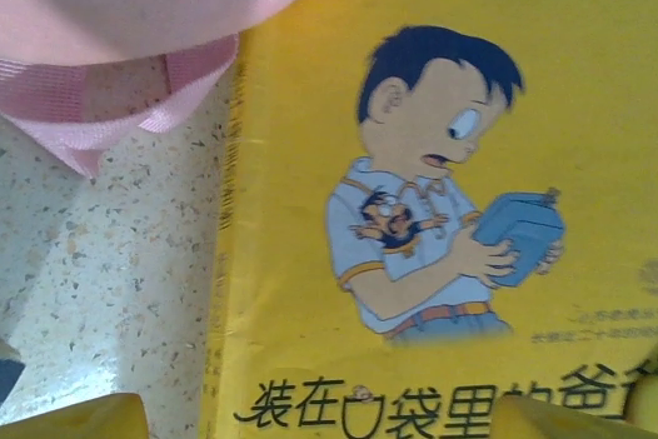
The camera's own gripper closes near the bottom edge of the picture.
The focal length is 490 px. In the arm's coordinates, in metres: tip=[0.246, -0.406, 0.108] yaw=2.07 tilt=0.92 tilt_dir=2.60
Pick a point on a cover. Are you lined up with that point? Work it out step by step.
Cover: at (434, 194)
Going straight down, the gripper lands at: (100, 337)
Gap right in the image: about 0.069 m
Gap up in the image: about 0.045 m
Image right, in the arm's axes = (cos(yaw), sin(yaw)) = (cos(2.07), sin(2.07)) = (-0.479, 0.878)
Image up, in the arm's axes = (-sin(yaw), cos(yaw)) = (-0.878, -0.479)
Move = gap right * image right + gap up * image up = 0.069 * (-0.479, 0.878) + 0.045 * (-0.878, -0.479) = (-0.073, 0.039) m
New position = tip + move = (0.246, -0.406) + (-0.073, 0.039) = (0.173, -0.367) m
Length of the move = sqrt((-0.073)^2 + 0.039^2) = 0.083 m
Lined up (within 0.02 m)? 0.083 >= 0.02, so no
